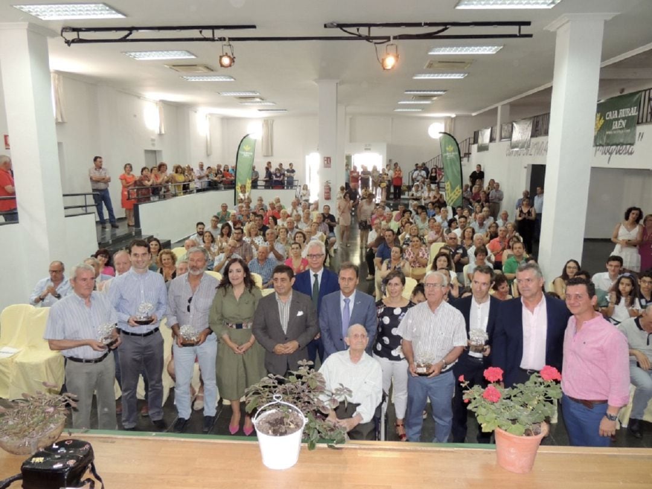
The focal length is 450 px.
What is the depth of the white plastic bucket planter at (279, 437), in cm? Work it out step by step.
Endpoints: (276, 395), (276, 470)
Physical span: about 30.2 cm
Span in pixels = 470 - 395 = 75 px
Depth = focal length * physical span / span in pixels = 450 * 30.2 / 75 = 181.2 cm
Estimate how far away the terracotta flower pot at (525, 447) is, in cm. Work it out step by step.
Endpoints: (494, 432), (548, 432)
Physical span: about 22.1 cm
Span in pixels = 548 - 494 = 54 px
Depth = focal length * physical span / span in pixels = 450 * 22.1 / 54 = 184.2 cm
